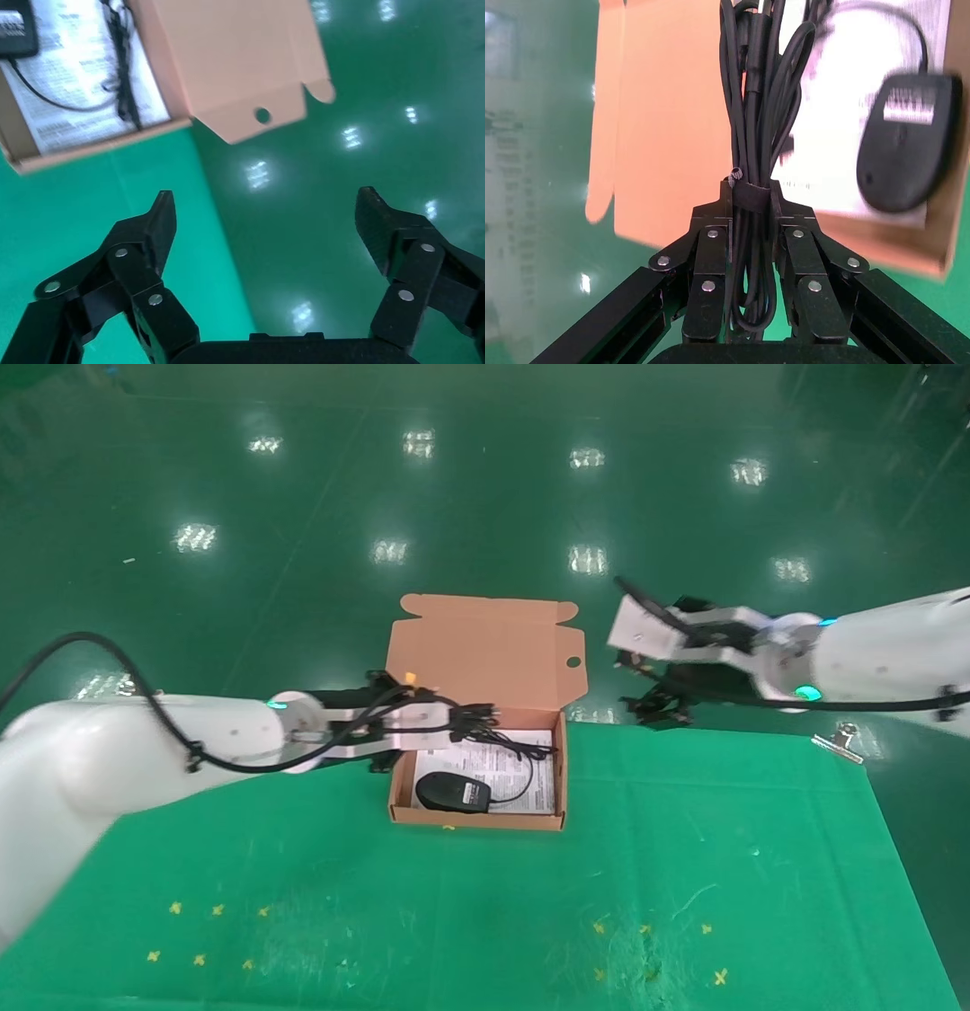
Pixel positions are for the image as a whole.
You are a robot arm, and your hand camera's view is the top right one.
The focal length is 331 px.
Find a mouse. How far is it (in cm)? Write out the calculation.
Position in the image: (906, 145)
Edge pixels: (889, 213), (925, 73)
Size in the image = √((925 - 889)² + (213 - 73)²) = 145 px
Actual size ≈ 10.3 cm
Depth = focal length × actual size / size in the image = 331 × 10.3 / 145 = 23.5 cm
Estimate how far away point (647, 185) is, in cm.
39.6
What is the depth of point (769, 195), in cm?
14.8
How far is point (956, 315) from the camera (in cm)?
23.7
